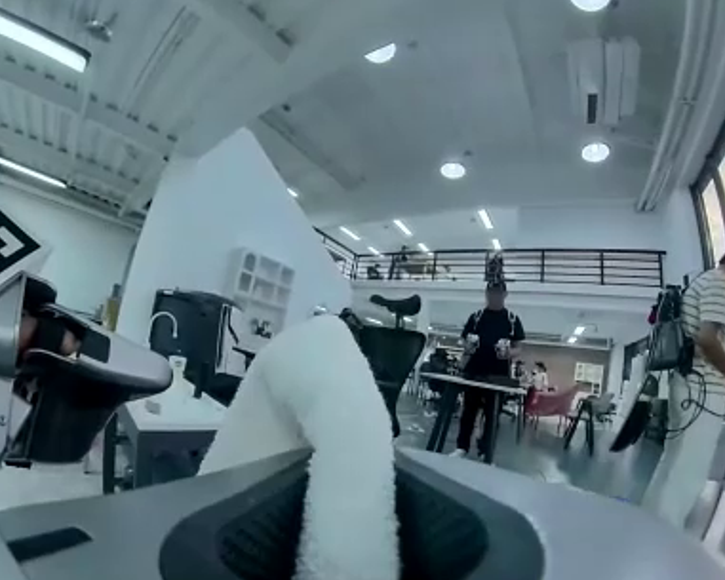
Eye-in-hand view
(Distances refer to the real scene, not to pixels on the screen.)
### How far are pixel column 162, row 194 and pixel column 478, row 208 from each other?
669.6 cm.

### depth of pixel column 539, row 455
290.0 cm.

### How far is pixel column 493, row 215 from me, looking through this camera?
699.2 cm.

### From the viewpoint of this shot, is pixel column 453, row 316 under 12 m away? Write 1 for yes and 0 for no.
1

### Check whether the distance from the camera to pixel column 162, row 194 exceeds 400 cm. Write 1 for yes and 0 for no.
0

